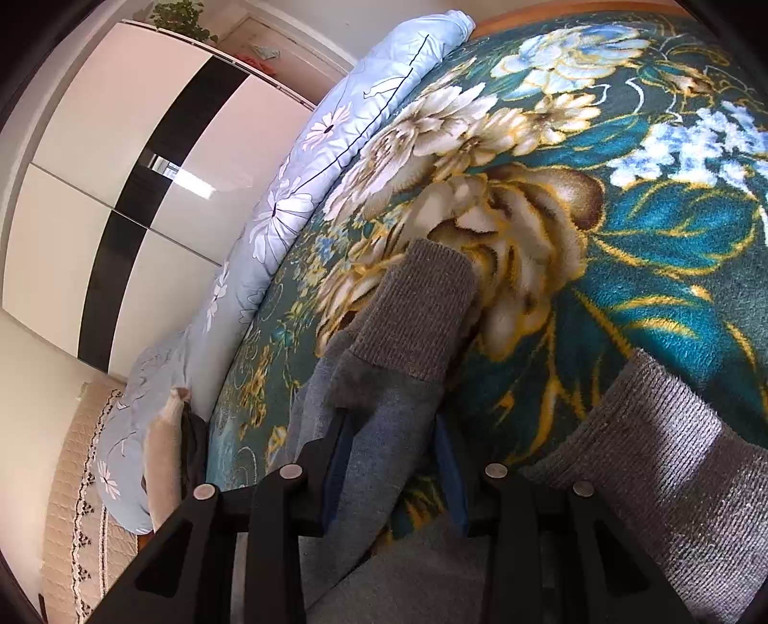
Q1. Determine whether the ribbed cuff at (409,332) is wider than 2.7 in.
A1. No

Q2. how far apart the floral teal-and-gold blanket at (590,157) and the grey garment at (382,369)
I need it in inches. Just the number.
A2. 6.3

